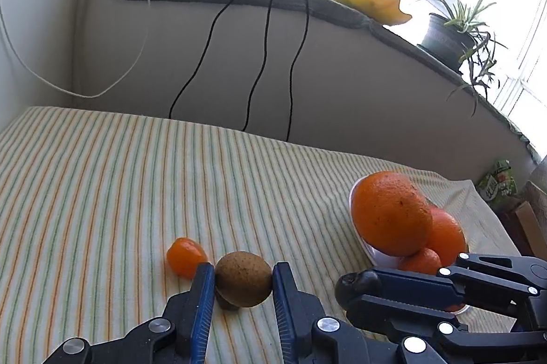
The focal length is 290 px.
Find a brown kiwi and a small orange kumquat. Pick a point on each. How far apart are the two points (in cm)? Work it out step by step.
Brown kiwi: at (242, 279), depth ≈ 11.9 cm
Small orange kumquat: at (184, 257), depth ≈ 18.1 cm
Gap across the image ≈ 3.8 cm
Depth gap = 18.1 - 11.9 = 6.2 cm
Distance = sqrt(gap across the image^2 + depth gap^2) = sqrt(3.8^2 + 6.2^2) = 7.3 cm
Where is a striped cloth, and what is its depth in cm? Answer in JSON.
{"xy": [63, 214], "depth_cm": 18.7}
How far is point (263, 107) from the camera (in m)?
0.49
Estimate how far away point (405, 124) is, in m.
0.56
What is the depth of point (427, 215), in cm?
18.9
